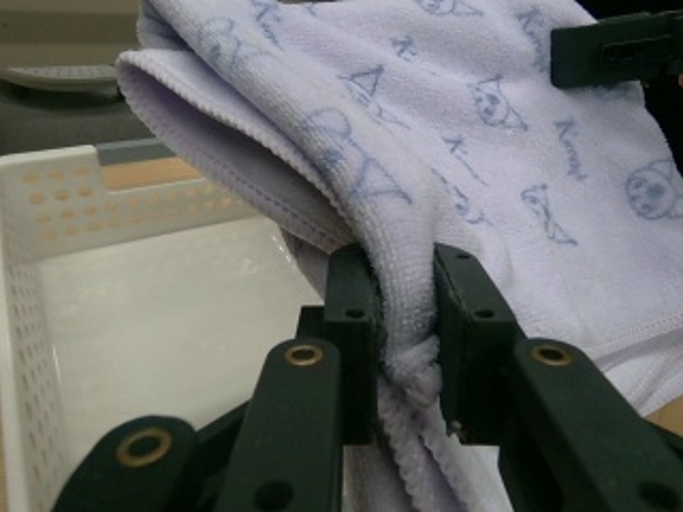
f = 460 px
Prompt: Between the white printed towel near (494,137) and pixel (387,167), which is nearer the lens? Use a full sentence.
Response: Of the two, pixel (387,167) and the white printed towel near (494,137), the one nearest the camera is pixel (387,167).

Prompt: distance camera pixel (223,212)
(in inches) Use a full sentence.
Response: As far as I can tell, pixel (223,212) is 16.0 in from the camera.

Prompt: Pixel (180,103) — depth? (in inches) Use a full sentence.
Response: From the viewpoint of this photo, pixel (180,103) is 4.9 in away.

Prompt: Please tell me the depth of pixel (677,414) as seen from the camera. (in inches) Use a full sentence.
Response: The picture puts pixel (677,414) at a depth of 13.0 in.

